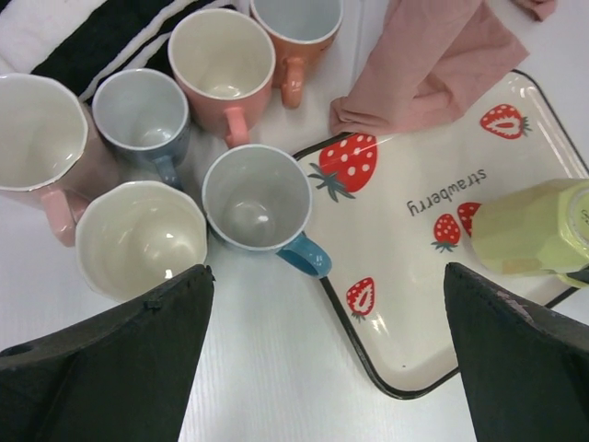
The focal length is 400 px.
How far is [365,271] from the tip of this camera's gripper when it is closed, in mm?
257

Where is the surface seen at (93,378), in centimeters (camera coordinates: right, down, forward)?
(-3.7, 3.0, 7.8)

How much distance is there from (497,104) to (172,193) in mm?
394

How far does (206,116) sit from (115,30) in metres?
0.109

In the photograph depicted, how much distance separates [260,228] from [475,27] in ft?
1.210

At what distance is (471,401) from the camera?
0.378 feet

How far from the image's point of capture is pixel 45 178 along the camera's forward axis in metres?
0.369

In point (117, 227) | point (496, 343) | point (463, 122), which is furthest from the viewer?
point (463, 122)

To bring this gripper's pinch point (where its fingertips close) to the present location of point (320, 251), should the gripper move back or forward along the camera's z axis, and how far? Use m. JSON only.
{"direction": "forward", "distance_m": 0.162}

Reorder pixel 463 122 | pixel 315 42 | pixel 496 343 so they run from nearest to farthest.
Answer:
pixel 496 343 < pixel 315 42 < pixel 463 122

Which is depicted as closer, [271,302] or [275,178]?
[275,178]

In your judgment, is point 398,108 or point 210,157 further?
point 210,157

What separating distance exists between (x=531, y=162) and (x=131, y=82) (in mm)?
431

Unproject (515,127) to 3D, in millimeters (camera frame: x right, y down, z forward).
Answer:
(268, -113, 457)

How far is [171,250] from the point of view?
0.378m

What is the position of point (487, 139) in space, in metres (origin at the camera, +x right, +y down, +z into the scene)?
(0.227, -0.096, 0.448)

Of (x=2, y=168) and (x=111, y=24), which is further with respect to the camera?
(x=111, y=24)

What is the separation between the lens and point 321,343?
1.237ft

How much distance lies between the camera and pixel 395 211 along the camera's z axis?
16.32 inches

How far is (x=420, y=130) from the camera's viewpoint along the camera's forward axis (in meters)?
0.438

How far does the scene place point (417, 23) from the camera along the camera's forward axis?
0.275m

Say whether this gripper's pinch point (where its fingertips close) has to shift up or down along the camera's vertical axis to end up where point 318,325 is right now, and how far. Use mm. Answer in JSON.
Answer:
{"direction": "down", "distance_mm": 81}

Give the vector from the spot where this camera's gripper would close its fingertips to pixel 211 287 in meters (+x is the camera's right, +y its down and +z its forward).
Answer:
(-0.043, 0.006, 0.004)

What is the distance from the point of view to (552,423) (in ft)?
0.234

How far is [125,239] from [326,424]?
0.239 metres

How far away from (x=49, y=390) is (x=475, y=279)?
106 millimetres

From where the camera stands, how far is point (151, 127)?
382 millimetres
